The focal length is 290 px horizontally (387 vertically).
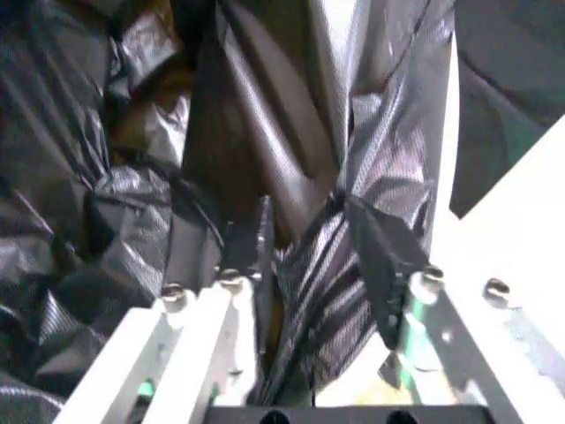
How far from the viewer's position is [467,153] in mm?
346

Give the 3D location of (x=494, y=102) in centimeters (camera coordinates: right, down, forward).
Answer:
(23.8, -9.2, 31.0)

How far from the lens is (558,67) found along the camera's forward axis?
10.66 inches

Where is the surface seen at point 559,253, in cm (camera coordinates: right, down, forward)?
(40.6, 4.5, 40.6)

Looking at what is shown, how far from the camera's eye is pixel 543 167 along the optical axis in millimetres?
359

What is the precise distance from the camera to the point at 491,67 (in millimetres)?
300

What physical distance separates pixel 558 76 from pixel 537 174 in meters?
0.13

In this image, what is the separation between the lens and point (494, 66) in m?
0.30

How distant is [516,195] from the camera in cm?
39.0

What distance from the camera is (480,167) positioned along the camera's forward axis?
34.5cm

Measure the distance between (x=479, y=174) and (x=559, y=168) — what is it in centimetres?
10.4

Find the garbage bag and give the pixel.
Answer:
(292, 124)

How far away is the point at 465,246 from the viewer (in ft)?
1.50
